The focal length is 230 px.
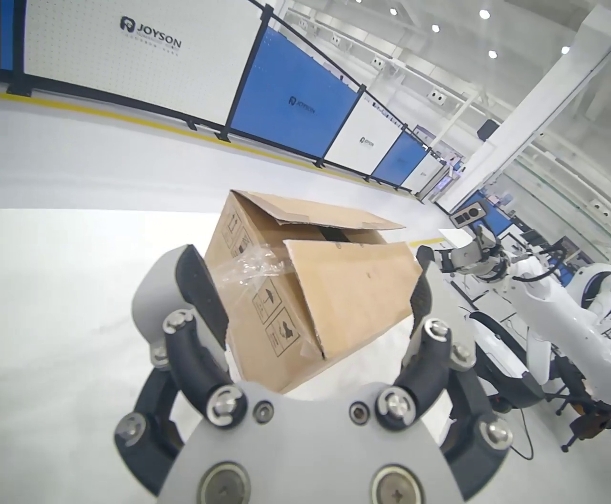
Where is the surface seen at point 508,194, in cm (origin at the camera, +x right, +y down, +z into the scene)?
(522.0, -153.4, 578.7)

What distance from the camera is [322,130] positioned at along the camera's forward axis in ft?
9.547

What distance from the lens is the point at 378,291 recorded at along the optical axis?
0.295 metres

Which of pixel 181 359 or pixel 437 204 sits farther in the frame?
pixel 437 204

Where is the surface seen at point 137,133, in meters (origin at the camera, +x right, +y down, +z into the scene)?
(-1.318, -0.899, 1.645)

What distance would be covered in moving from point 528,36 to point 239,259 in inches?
268.43

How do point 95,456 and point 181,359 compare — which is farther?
point 95,456

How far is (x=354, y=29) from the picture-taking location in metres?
5.806

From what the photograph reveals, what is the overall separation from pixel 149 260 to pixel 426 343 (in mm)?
394

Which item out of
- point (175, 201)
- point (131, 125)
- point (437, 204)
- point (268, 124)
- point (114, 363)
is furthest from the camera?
point (437, 204)

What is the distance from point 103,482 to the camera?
17.5cm

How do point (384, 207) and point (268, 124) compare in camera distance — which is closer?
point (268, 124)

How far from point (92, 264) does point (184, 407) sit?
0.227m

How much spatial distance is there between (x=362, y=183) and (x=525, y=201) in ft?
16.144

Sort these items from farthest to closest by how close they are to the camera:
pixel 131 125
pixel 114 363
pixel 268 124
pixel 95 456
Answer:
pixel 268 124 → pixel 131 125 → pixel 114 363 → pixel 95 456

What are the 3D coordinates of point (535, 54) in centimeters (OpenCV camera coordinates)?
(445.5, -394.5, 385.4)

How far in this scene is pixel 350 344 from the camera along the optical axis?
215mm

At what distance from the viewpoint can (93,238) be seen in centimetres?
31.9

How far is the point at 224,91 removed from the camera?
6.628ft

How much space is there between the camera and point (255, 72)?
6.672 feet

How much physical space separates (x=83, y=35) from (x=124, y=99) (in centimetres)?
45.4

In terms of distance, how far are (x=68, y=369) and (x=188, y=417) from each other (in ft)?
0.435

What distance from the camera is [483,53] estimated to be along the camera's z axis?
4.720m
